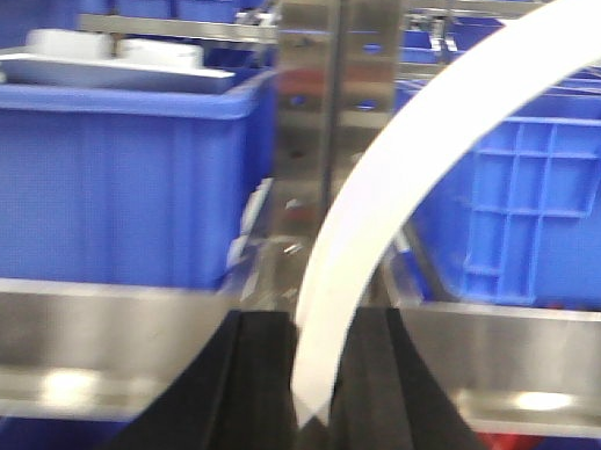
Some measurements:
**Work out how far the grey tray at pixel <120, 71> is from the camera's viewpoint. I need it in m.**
0.478 m

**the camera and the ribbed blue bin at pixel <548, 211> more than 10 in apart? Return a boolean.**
true

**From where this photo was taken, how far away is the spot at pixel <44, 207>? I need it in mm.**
440 mm

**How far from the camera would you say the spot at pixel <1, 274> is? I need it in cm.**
46.0 cm

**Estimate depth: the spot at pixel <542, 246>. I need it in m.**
0.475 m

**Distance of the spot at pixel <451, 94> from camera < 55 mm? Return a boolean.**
false

